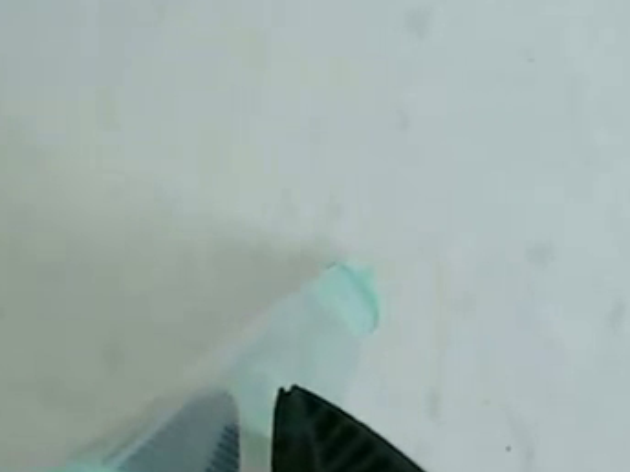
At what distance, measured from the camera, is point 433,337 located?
26.5 cm

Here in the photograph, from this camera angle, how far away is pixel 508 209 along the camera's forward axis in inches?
10.58

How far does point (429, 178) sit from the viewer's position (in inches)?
10.62

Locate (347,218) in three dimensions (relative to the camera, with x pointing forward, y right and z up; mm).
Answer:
(269, 10, 6)

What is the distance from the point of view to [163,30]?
276 mm

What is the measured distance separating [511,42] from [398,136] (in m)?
0.047

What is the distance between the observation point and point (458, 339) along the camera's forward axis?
26.5cm

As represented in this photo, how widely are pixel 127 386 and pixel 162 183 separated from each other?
6.8cm

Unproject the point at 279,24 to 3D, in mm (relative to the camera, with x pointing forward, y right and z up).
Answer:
(275, -12, 69)

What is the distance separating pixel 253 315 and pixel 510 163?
9.6cm

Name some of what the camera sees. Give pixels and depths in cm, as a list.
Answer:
- pouch (317, 324): 24.6 cm

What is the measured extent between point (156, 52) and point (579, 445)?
0.187 meters

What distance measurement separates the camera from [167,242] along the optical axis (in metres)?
0.270

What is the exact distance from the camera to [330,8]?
275 millimetres

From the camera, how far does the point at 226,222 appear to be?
0.270 metres
